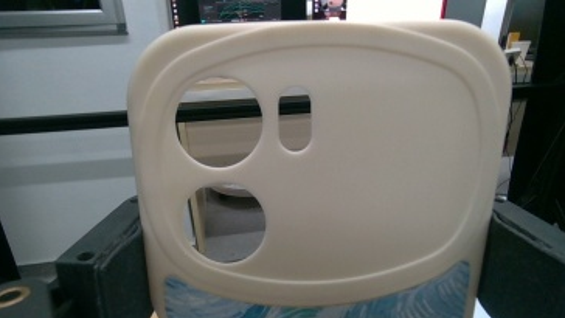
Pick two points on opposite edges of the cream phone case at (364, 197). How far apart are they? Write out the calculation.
Real size ≈ 7.7 cm
Endpoints: (138, 197), (492, 197)
Apparent size = 492 - 138 = 354 px
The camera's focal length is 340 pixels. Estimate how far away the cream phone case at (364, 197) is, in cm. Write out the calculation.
Depth = focal length × real size / apparent size = 340 × 7.7 / 354 = 7.4 cm
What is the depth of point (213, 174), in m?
0.070
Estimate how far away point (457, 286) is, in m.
0.077
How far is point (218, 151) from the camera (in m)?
1.353
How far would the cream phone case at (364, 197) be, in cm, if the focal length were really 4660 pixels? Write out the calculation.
Depth = focal length × real size / apparent size = 4660 × 7.7 / 354 = 101.4 cm
